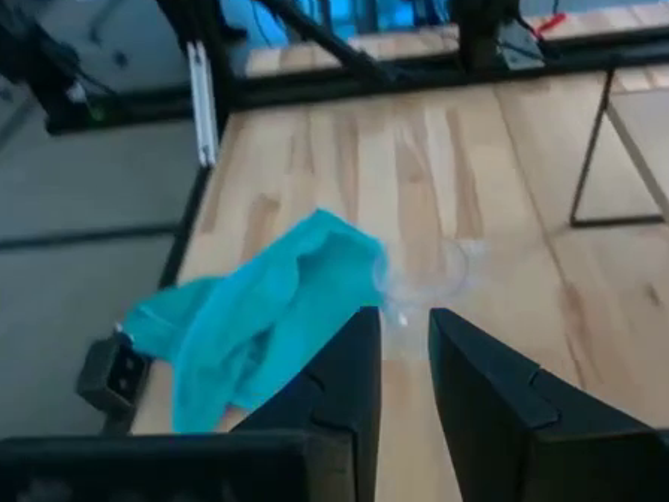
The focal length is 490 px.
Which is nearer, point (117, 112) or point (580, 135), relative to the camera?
point (580, 135)

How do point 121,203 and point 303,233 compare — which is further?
point 121,203

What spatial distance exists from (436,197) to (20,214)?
2214 mm

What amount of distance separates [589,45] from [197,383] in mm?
678

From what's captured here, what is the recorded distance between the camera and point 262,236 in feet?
1.775

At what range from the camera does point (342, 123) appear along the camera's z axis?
0.661 metres

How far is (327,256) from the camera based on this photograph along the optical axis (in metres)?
0.485

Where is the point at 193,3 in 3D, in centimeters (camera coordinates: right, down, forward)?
(-17.5, -30.8, 61.3)

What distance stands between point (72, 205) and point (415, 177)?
2.014m

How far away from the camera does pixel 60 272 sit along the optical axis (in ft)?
6.218

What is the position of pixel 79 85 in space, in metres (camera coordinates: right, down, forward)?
(-0.376, -0.245, 0.743)

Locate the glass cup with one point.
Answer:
[432,269]

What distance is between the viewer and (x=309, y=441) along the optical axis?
0.119 ft

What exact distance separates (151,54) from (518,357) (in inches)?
129.73

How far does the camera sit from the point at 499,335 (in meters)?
0.410

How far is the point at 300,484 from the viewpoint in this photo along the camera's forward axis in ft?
0.117

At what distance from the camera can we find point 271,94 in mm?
713

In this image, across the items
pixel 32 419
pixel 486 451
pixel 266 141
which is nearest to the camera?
pixel 486 451
